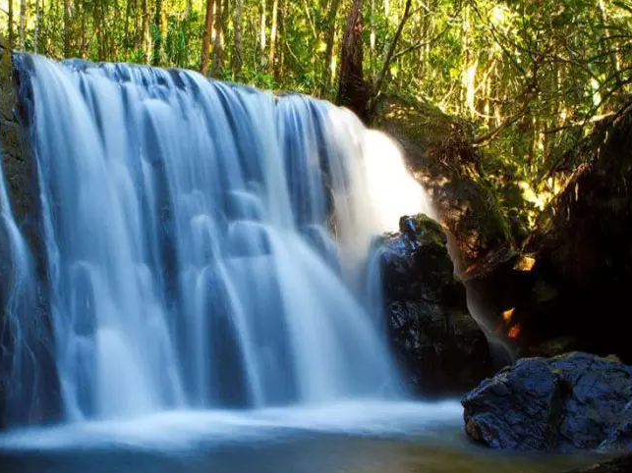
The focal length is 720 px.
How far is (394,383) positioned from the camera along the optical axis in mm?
8490

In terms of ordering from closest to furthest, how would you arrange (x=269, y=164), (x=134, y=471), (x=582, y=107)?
1. (x=134, y=471)
2. (x=269, y=164)
3. (x=582, y=107)

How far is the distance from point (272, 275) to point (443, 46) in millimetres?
13170

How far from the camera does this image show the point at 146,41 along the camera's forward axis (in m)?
23.0

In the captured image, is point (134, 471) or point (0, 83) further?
point (0, 83)

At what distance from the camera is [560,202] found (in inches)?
394

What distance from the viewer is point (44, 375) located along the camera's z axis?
6.23 metres

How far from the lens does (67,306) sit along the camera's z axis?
6.87 m

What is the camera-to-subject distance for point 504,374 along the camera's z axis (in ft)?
20.0

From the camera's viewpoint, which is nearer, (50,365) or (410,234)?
(50,365)

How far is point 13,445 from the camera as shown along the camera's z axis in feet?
17.4

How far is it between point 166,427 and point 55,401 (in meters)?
1.02

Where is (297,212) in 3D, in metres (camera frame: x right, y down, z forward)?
(-0.27, -0.34, 10.23)

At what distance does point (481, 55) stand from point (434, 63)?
4.27 meters

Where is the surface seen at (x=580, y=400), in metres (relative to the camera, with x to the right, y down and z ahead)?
(2.16, 1.34, 5.94)

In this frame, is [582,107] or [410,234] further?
[582,107]

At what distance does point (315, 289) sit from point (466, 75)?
953cm

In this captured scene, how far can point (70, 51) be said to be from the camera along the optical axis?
22918 mm

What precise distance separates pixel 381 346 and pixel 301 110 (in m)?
4.06

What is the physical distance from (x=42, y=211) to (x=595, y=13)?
32.0 feet

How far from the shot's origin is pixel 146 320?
7.43m

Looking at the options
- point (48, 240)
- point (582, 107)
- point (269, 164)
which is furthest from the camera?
point (582, 107)

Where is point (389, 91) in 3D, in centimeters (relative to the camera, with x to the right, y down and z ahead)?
(134, -264, 1326)
